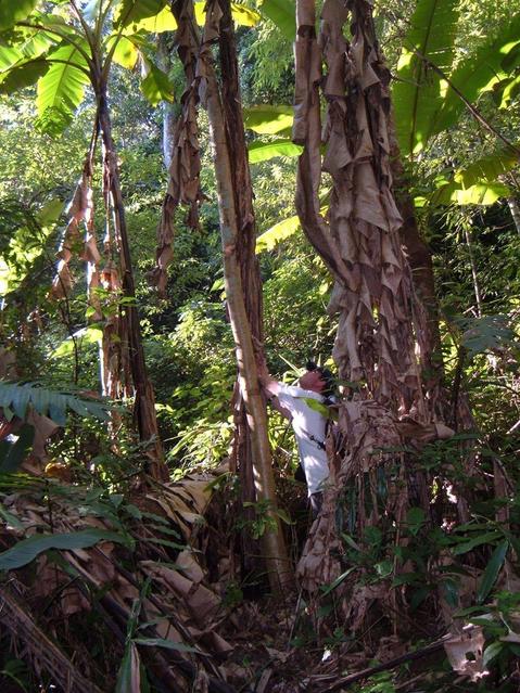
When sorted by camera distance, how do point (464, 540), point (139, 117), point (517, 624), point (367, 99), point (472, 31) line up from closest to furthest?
point (517, 624), point (464, 540), point (367, 99), point (472, 31), point (139, 117)

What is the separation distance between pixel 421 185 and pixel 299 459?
1.92m

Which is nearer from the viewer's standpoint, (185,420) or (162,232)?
(162,232)

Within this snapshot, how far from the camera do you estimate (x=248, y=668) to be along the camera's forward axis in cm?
275

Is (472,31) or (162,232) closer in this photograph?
(162,232)

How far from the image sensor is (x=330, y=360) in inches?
214

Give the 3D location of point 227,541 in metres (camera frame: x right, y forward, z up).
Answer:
(-0.19, 4.07, -1.13)

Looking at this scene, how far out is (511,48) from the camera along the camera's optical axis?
16.1 ft

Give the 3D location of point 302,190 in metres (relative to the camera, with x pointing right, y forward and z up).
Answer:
(0.21, 3.46, 0.77)

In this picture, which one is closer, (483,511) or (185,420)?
(483,511)

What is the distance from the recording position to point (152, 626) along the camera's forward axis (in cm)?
239

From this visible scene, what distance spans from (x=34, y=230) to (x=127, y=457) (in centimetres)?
141

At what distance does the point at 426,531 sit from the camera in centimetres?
265

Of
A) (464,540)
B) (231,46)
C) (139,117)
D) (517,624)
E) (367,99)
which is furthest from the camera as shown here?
(139,117)

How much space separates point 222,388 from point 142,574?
2.51 meters

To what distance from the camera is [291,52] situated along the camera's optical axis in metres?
9.07

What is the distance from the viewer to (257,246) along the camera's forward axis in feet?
21.6

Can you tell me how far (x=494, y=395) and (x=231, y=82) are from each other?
2.54 metres

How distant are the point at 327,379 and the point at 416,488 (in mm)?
1190

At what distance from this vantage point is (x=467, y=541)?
239cm

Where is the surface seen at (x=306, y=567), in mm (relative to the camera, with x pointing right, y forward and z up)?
(206, 3107, -980)

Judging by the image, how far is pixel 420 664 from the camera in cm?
231

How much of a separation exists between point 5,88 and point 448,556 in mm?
5377
